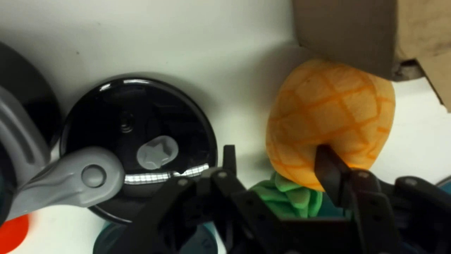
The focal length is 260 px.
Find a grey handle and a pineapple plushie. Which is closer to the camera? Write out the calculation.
Grey handle: at (72, 185), depth ≈ 19.0 cm
Pineapple plushie: at (327, 113), depth ≈ 15.0 cm
Comparison: 15.0 < 19.0
Closer to the camera: pineapple plushie
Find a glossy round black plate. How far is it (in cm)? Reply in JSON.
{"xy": [155, 113], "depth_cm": 19.1}
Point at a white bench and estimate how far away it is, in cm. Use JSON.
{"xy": [218, 39], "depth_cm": 18.6}
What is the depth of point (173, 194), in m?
0.11
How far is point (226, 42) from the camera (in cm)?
18.8
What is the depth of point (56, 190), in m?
0.19
